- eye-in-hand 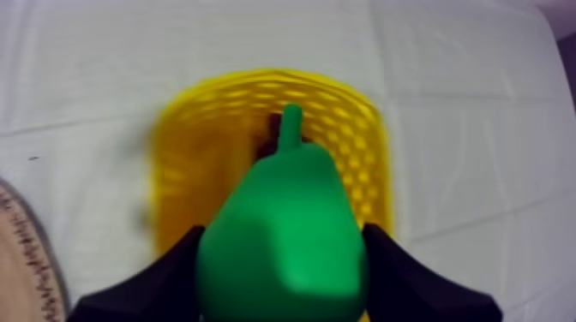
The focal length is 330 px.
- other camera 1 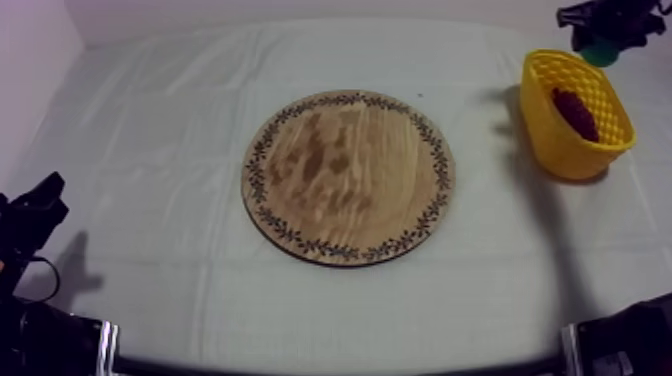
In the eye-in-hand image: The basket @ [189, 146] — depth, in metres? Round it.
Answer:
0.29 m
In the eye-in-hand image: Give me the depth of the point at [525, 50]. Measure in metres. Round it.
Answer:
0.47 m
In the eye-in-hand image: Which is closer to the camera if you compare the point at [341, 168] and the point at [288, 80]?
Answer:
The point at [288, 80]
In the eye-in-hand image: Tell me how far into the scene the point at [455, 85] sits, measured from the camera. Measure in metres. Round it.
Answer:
0.41 m
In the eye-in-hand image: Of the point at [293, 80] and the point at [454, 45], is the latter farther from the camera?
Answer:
Yes
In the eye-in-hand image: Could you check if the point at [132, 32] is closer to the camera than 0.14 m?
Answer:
No
